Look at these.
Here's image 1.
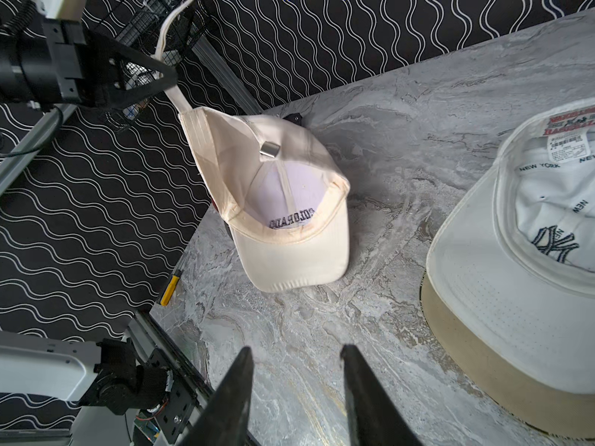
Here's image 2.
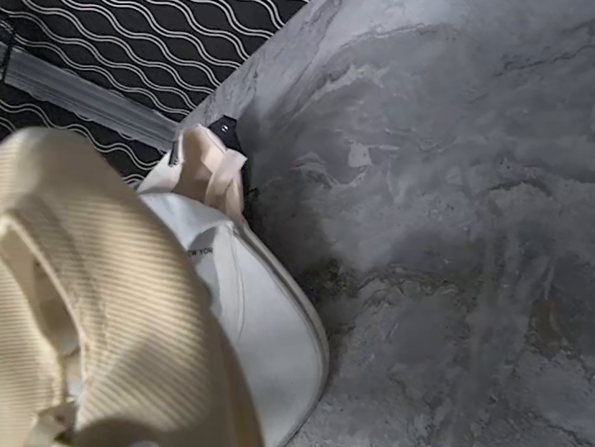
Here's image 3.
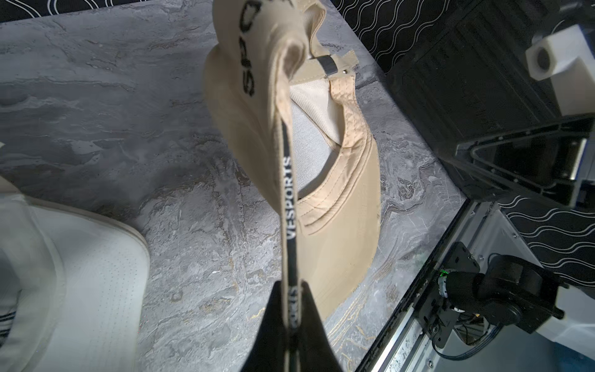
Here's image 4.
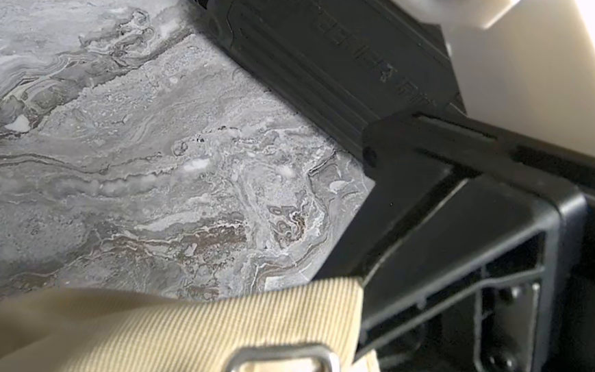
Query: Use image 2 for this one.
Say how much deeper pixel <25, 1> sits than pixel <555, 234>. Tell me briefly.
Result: About 421 mm further away.
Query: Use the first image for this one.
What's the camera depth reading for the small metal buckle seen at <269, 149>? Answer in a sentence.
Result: It's roughly 344 mm from the lens.
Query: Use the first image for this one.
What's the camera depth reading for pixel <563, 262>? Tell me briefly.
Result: Somewhere near 249 mm.
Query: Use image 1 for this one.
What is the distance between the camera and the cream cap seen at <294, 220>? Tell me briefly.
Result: Estimated at 393 mm.
